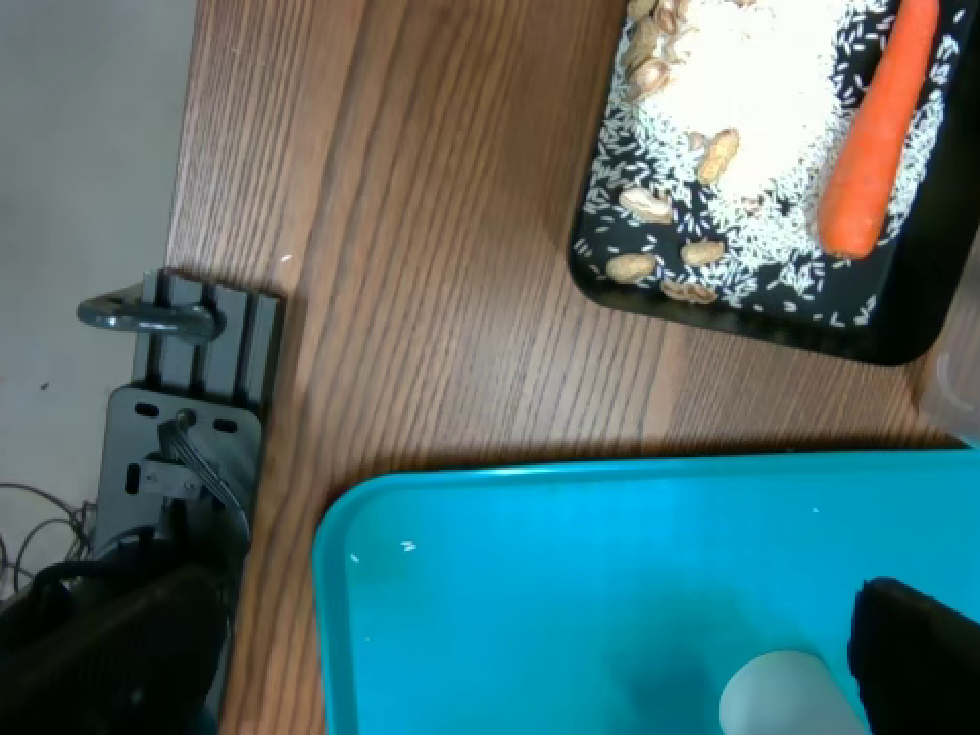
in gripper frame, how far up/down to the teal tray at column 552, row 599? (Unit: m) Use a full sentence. The up/down offset of the teal tray at column 552, row 599 from the tool axis, in gripper coordinates, is 0.209 m down.
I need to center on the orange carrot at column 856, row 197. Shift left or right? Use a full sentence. Horizontally, the orange carrot at column 856, row 197 is offset from the gripper to the right.
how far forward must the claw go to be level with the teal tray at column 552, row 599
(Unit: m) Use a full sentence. Along the tool axis, the teal tray at column 552, row 599 sits beyond the tool tip by 0.209 m.
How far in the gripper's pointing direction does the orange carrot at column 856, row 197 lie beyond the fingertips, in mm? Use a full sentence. To be level with the orange carrot at column 856, row 197, the gripper must still advance 244 mm.
